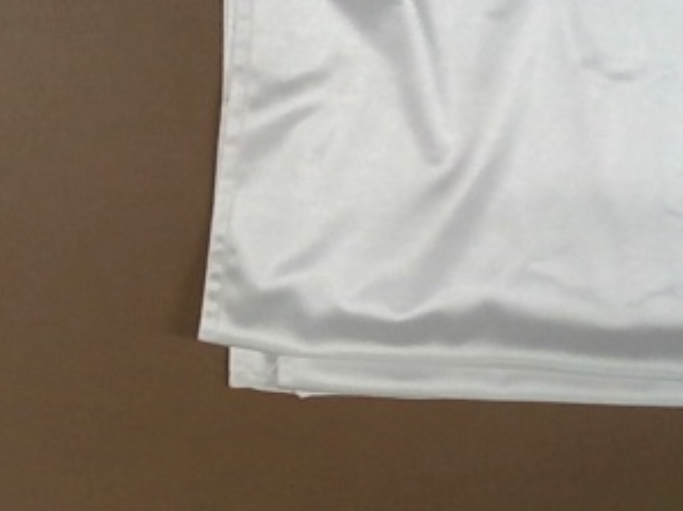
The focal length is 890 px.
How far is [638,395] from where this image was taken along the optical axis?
603mm

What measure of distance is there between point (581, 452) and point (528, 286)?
125 mm

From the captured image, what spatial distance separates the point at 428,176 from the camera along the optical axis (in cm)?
56.9

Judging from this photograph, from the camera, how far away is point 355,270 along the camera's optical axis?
0.573m

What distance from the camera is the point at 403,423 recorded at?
1.970ft

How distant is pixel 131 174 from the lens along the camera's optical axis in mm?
556

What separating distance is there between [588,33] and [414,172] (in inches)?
5.41

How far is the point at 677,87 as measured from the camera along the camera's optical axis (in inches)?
22.63

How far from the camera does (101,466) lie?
1.930 ft

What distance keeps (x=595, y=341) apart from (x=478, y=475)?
0.120 metres

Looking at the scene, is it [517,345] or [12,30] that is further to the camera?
[517,345]

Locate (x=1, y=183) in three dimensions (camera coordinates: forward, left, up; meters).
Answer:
(0.550, 0.218, 0.046)

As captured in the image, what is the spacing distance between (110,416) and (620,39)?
40.8 cm

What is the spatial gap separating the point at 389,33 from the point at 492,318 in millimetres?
194

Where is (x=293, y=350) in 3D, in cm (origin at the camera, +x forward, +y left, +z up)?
(57.2, 3.2, -6.1)

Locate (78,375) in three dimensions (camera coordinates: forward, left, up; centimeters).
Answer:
(57.6, 17.5, -8.0)

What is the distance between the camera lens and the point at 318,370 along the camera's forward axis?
580 millimetres

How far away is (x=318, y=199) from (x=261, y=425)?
0.157 meters

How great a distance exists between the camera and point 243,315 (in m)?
0.564
